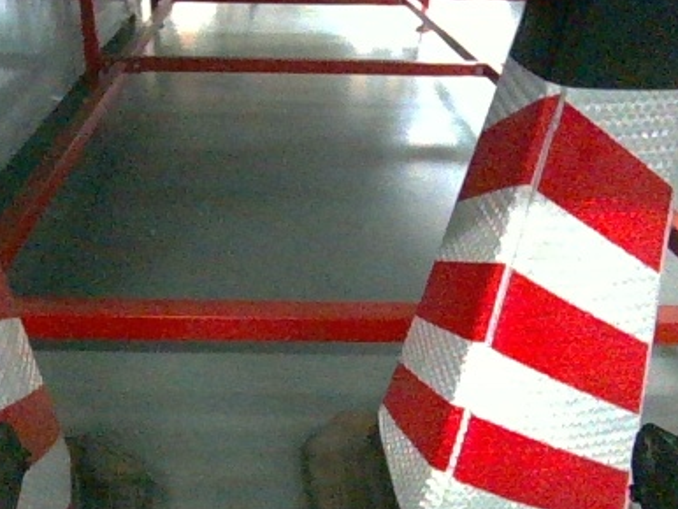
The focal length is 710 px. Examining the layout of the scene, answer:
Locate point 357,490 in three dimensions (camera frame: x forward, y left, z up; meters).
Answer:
(0.787, -0.020, -0.265)

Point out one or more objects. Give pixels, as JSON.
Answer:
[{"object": "floor", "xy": [216, 418]}]

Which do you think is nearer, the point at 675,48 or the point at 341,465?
the point at 675,48

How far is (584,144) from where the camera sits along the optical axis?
1.711 feet

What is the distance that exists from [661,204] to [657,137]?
0.051m

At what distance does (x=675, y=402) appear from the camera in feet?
3.375

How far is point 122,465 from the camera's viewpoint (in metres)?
0.742

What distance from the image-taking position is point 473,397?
591 millimetres

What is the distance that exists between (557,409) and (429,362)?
4.71 inches

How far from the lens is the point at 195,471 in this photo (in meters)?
0.823

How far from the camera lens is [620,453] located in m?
0.628

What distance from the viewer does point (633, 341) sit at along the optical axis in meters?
0.587

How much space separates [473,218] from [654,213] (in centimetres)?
13.3

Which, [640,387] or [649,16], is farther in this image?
[640,387]

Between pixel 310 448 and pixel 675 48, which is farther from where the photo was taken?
pixel 310 448

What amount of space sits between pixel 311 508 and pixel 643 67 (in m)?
0.540

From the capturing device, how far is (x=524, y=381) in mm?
585

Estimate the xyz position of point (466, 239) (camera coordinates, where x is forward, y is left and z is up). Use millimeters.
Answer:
(619, -107, 12)
